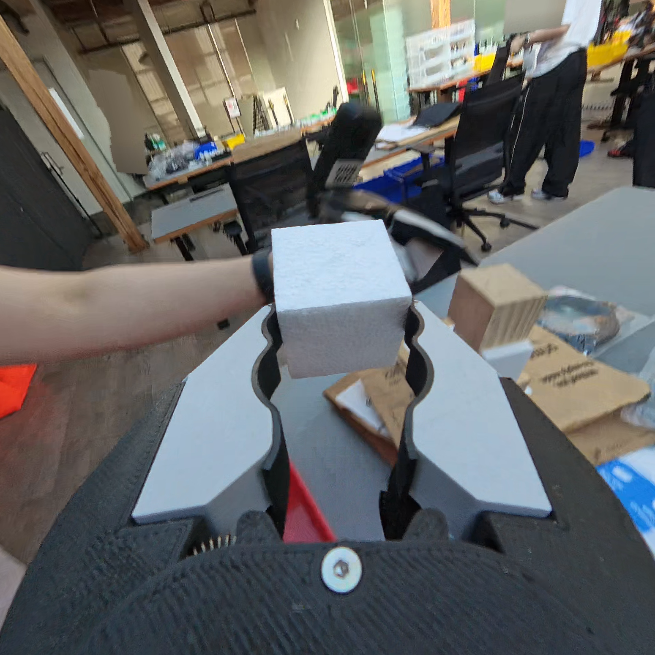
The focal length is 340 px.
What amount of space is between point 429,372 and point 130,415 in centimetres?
228.5

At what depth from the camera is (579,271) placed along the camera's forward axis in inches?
24.95

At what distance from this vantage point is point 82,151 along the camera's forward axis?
3759 mm

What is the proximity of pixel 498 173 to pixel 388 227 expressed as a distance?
239.4 cm

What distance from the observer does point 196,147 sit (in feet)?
12.551

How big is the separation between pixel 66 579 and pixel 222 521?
0.076ft

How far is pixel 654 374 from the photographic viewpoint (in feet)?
1.301

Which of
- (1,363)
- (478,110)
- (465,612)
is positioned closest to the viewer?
(465,612)

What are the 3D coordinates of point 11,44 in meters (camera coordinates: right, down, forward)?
(-2.742, -2.482, 3.222)

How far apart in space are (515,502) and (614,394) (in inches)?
18.36

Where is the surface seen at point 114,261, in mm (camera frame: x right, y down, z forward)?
(-2583, -810, 4402)

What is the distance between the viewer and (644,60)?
9.992 ft

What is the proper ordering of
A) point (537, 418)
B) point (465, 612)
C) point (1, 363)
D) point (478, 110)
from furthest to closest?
1. point (478, 110)
2. point (1, 363)
3. point (537, 418)
4. point (465, 612)

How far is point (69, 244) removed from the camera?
450.3cm

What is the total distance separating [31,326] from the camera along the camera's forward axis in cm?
36.2

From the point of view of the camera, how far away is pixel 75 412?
2.191m

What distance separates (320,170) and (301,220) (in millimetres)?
1754

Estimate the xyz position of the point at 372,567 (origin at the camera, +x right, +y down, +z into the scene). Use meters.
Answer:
(0.007, 0.036, 0.050)

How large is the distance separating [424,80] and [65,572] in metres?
5.486

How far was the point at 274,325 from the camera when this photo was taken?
0.414 feet

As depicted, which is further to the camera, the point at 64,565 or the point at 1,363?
the point at 1,363

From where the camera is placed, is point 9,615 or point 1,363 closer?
point 9,615

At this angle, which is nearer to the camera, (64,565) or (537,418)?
(64,565)
